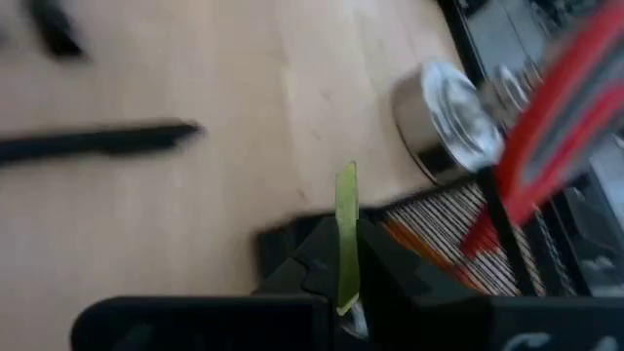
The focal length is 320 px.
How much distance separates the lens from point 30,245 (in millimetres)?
111

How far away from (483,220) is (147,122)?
15.7 centimetres

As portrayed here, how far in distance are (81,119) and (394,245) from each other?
13.8 cm

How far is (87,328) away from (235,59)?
18.5 cm

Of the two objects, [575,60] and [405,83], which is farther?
[405,83]

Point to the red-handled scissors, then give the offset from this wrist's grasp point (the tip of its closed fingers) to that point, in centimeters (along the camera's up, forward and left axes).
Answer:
(546, 127), offset (3.6, 0.4, -7.4)

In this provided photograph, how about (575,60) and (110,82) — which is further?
(110,82)

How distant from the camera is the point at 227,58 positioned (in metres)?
0.19

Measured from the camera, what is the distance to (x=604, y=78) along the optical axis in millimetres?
118

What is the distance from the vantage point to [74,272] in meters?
0.12

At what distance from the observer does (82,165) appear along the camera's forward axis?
129 millimetres

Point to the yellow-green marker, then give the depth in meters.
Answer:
(347, 234), 0.097 meters

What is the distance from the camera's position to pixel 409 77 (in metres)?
0.30

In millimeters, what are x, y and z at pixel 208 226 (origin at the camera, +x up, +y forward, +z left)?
(-24, 151, 50)

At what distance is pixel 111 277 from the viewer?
12.2 cm

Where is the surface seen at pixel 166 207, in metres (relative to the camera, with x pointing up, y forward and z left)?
(-0.014, 0.142, 0.067)

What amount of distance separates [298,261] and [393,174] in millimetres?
192

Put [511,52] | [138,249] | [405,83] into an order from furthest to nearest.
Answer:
[511,52]
[405,83]
[138,249]

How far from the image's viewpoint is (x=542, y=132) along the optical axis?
113 mm
